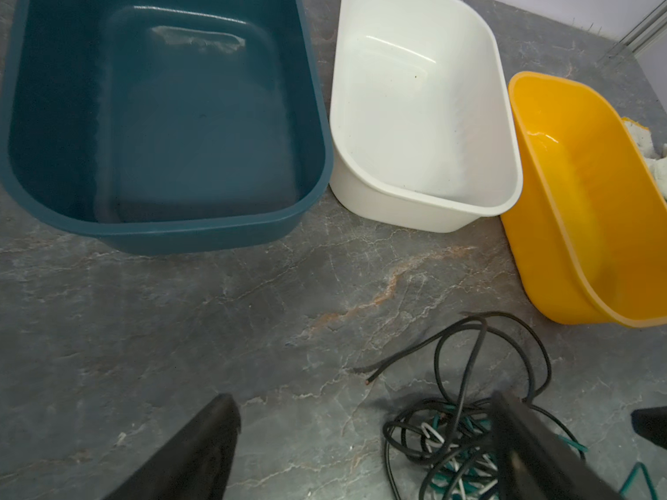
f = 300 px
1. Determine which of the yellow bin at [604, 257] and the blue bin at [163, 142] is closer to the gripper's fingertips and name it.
blue bin
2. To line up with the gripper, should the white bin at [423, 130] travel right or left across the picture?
left
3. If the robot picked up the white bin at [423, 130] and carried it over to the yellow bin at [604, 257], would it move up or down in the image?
down
